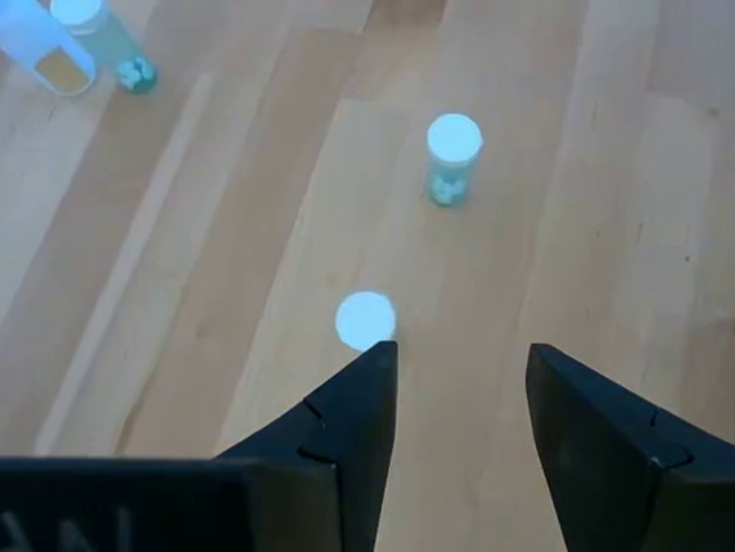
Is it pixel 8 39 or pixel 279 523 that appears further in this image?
pixel 8 39

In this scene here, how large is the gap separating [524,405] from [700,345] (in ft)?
0.349

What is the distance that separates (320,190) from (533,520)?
0.219m

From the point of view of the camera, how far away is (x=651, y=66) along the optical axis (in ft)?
1.000

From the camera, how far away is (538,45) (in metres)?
0.317

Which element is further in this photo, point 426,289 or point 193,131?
point 193,131

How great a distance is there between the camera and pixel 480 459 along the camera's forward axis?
258mm

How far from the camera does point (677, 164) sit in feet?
0.940

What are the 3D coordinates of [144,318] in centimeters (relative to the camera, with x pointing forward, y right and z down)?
(29.6, -12.6, 2.4)

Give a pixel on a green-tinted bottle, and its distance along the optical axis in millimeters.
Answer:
(452, 154), 237 millimeters

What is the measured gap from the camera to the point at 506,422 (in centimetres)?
26.1

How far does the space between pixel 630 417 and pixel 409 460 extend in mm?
211

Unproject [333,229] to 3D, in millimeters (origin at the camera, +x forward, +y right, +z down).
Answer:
(298, -19, -28)

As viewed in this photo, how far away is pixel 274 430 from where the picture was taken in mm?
67

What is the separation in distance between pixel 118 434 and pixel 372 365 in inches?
9.64

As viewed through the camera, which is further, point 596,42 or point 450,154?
point 596,42

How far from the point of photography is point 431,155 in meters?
0.244

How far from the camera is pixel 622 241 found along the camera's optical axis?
27.9 centimetres
